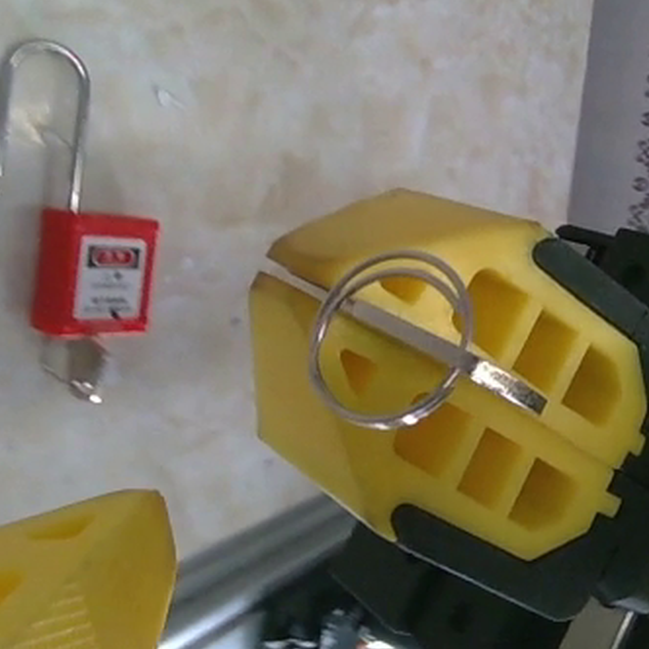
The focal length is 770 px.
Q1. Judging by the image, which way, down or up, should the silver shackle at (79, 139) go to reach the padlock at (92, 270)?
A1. Down.

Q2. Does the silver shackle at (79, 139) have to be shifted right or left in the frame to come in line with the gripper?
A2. Right.

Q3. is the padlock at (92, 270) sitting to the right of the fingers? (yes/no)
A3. No.

